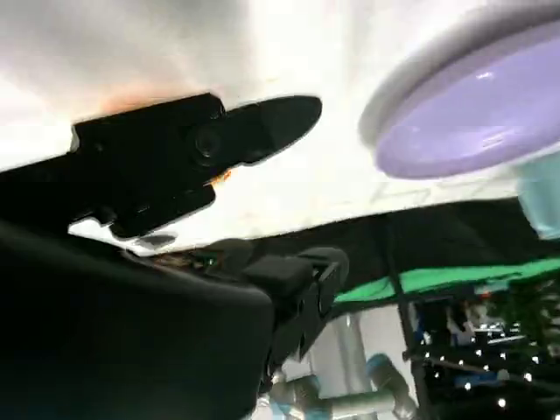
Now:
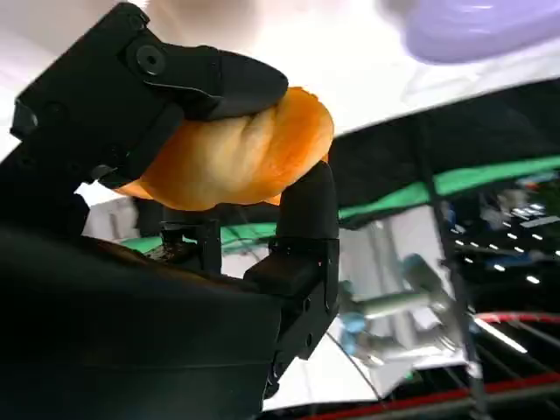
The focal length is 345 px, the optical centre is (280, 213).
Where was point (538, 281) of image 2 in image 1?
[504, 403]
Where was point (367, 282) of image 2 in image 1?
[333, 379]
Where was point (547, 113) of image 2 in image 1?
[491, 229]
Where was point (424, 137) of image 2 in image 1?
[392, 238]
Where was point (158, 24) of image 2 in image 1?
hidden
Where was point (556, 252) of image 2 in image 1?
[522, 374]
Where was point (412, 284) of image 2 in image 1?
[377, 384]
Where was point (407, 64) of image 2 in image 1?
[376, 175]
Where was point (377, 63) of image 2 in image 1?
[355, 172]
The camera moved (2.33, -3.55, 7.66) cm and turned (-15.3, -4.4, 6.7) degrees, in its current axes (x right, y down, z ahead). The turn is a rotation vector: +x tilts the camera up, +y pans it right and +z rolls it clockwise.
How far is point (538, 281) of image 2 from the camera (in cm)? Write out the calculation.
Match in image 1: (504, 403)
Lens distortion: small
Corrected for the turn = (504, 403) rotated by (15.3, 4.4, -6.7) degrees = (535, 276)
Shift in y = 276 - 281 = -5 px, too small to triangulate
Estimated depth: about 457.4 cm
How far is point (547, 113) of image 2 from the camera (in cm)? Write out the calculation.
Match in image 1: (491, 229)
Lens distortion: small
Corrected for the turn = (491, 229) rotated by (15.3, 4.4, -6.7) degrees = (532, 105)
Shift in x = 532 - 547 = -15 px
Pixels from centre = 532 - 280 = 252 px
Depth = (focal length * move right - pixels from centre * move ahead) / shift = (345 * 2.33 - 252 * 7.66) / (-15) = (803.85 - 1930.32) / (-15) = -1126.47 / (-15) = 75.1 cm
